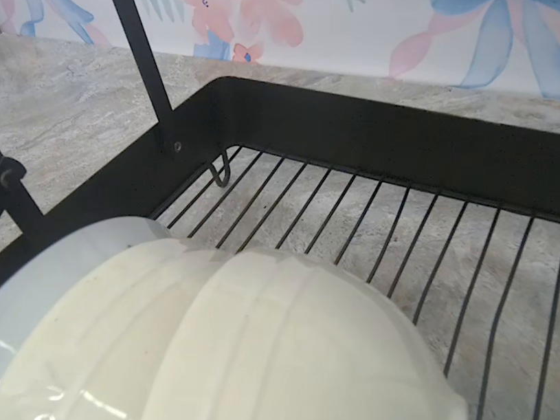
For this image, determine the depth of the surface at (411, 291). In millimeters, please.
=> 253
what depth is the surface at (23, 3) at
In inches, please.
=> 25.3
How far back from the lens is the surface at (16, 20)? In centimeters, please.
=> 67.1
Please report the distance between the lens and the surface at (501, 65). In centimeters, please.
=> 41.1
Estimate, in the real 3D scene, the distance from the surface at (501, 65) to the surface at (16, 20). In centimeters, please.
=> 62.9
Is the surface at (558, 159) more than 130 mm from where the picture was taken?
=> Yes.
